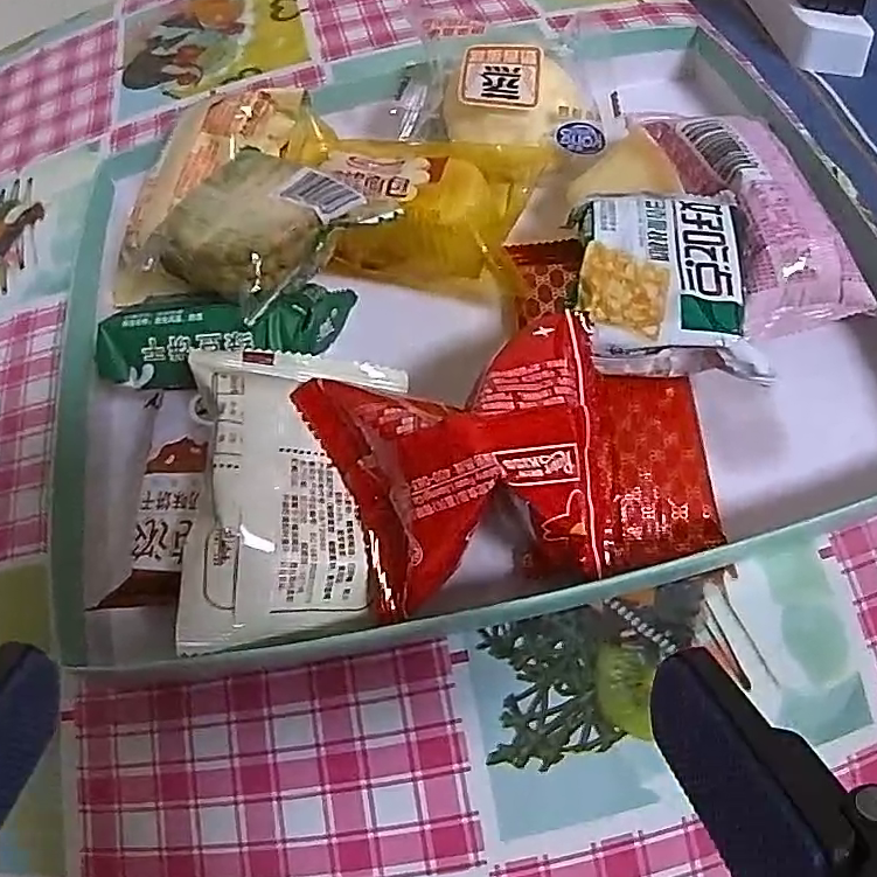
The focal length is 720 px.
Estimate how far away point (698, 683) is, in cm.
8.9
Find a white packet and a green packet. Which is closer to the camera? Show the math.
White packet: pixel (273, 562), depth ≈ 18.3 cm
Green packet: pixel (144, 346), depth ≈ 22.6 cm
Comparison: 18.3 < 22.6
Closer: white packet
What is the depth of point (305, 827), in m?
0.18
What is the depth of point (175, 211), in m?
0.22
